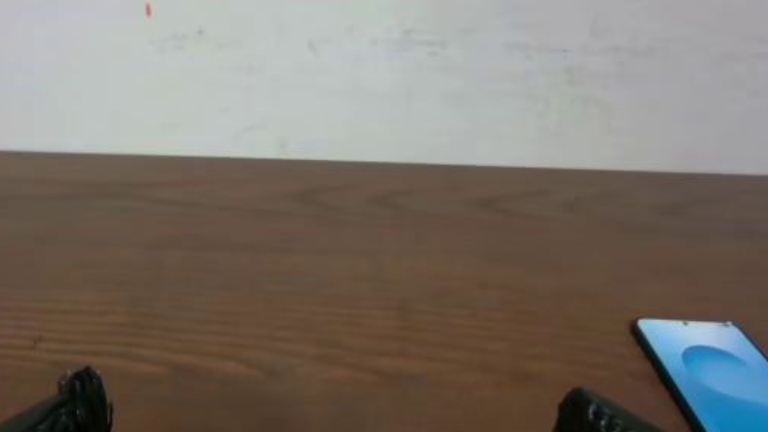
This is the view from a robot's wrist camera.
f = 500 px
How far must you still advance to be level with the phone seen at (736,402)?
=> ~15.7 cm.
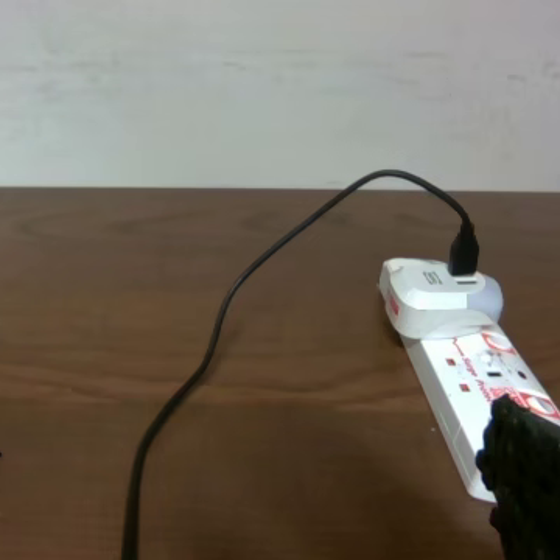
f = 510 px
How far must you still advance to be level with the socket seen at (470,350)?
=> ~19.9 cm.
